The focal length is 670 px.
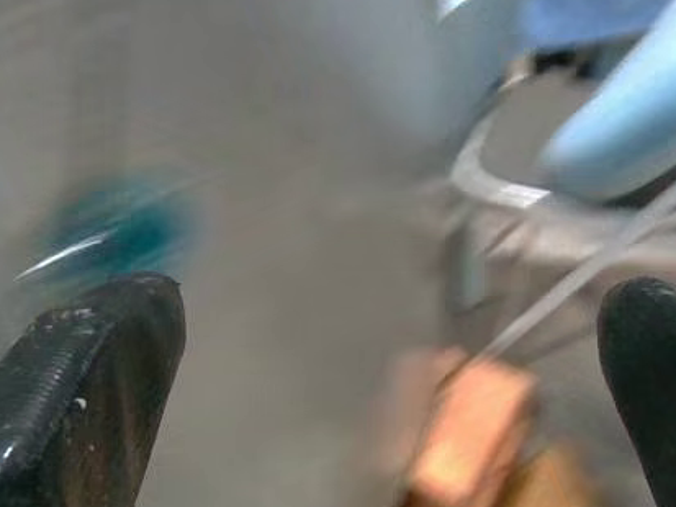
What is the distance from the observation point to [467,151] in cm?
91.6

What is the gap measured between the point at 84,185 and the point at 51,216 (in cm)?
1.8

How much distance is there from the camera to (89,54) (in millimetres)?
241

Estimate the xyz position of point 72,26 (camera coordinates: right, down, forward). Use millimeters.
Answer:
(-92, -79, 233)

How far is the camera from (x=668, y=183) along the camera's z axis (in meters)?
0.744

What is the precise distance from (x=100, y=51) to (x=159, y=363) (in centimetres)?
19.1

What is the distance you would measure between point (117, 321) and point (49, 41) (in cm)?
18.5

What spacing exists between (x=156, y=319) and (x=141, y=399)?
0.012m

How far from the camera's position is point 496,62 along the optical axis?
96.6 cm

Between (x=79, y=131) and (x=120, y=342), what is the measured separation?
7.48 inches

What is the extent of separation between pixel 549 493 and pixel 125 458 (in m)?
0.911

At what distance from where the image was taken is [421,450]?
2.618ft

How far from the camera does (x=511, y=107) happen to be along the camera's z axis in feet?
3.289

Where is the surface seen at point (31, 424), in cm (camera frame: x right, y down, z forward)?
(-2.8, 1.6, 6.0)

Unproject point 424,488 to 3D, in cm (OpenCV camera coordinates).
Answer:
(10.2, 27.6, 77.1)

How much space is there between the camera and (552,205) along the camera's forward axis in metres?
0.816

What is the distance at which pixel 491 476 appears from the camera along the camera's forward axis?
2.673 ft

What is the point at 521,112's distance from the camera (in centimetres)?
98.6
